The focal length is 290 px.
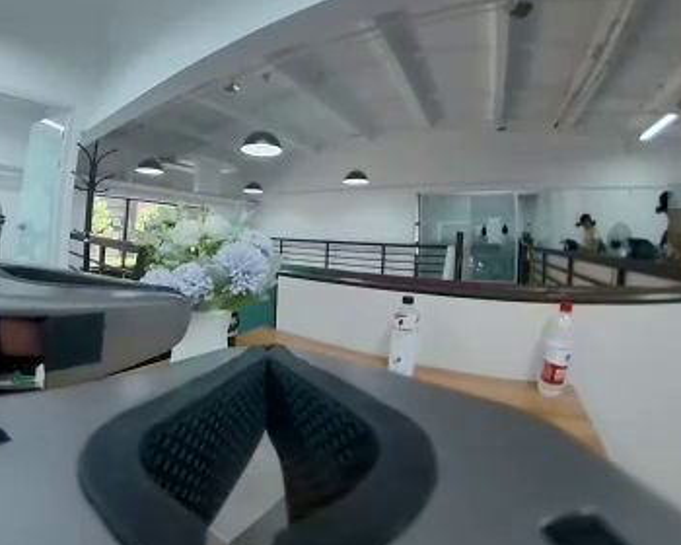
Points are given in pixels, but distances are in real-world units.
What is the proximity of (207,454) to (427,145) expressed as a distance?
602.8 cm

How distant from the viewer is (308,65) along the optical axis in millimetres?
3135

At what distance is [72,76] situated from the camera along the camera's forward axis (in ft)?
5.660

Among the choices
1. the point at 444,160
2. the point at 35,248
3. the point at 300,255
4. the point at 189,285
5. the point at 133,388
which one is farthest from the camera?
the point at 300,255

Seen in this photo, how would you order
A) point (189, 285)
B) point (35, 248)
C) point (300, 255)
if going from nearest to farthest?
1. point (189, 285)
2. point (35, 248)
3. point (300, 255)

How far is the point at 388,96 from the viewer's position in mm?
4056

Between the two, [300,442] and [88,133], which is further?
[88,133]

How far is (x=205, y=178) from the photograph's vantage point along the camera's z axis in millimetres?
5137

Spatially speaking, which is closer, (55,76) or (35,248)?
(55,76)

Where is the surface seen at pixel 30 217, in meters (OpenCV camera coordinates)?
(-3.456, -0.439, 2.104)

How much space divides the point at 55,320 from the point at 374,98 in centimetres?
491.7

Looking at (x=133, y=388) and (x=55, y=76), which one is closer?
(x=133, y=388)

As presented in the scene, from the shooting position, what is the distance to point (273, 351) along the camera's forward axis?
10.8 cm

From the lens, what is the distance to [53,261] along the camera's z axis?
209.3 cm

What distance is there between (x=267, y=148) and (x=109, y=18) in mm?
2426

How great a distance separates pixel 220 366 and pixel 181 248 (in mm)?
233

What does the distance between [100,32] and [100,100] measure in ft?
3.177

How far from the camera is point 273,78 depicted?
10.721 ft

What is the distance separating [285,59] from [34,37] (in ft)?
9.529

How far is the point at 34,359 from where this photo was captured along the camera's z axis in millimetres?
64

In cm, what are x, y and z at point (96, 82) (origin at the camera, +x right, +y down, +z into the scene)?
(-255.9, -196.6, 196.7)

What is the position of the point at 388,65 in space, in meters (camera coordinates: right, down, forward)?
(0.750, -2.605, 3.250)

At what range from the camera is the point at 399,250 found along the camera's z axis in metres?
6.059
